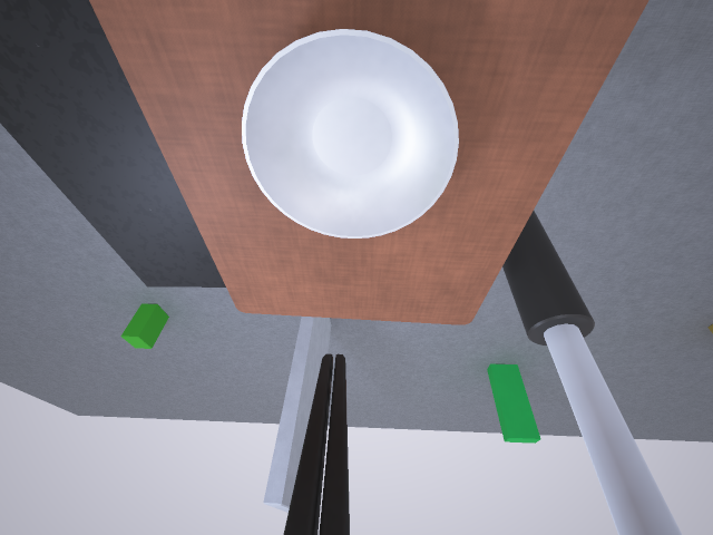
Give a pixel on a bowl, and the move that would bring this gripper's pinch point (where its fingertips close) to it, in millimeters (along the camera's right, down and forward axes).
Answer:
[350,134], offset (2, -150, 166)

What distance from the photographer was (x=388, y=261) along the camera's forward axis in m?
0.396

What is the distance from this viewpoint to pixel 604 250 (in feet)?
5.249

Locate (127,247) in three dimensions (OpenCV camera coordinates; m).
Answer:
(-0.303, -0.026, 0.405)

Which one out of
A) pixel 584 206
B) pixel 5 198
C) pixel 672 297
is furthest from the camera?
pixel 672 297

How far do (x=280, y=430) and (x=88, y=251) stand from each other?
1.584 metres

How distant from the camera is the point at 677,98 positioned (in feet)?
3.495

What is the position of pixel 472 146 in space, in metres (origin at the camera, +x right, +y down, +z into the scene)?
(0.106, -0.110, 0.278)

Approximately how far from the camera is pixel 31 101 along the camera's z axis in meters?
0.271

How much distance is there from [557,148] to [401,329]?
2.095 m

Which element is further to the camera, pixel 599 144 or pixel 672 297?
pixel 672 297

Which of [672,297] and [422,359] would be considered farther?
[422,359]

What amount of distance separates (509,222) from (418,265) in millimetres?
117

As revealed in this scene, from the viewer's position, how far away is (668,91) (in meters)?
1.052

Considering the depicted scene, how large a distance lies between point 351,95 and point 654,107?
142.4 cm

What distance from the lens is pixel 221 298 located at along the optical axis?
2112mm

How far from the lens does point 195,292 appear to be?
207.9 cm

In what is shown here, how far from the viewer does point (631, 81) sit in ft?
3.399
